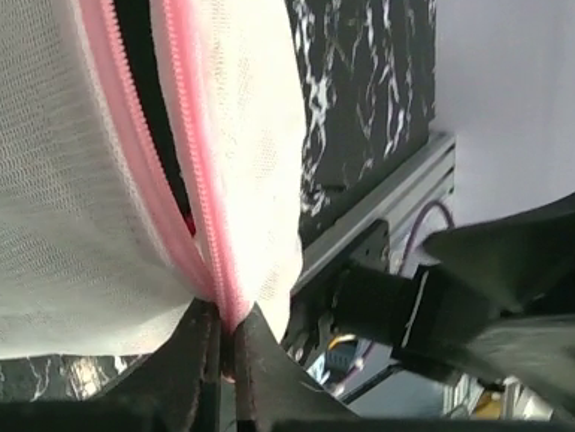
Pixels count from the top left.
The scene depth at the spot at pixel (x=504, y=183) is 727 mm.
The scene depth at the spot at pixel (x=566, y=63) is 629 mm.
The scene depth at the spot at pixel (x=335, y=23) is 463 mm.
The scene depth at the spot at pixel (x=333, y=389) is 559 mm.
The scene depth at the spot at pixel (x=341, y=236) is 518 mm.
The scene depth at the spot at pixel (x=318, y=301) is 491 mm.
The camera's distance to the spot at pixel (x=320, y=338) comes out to 505 mm.
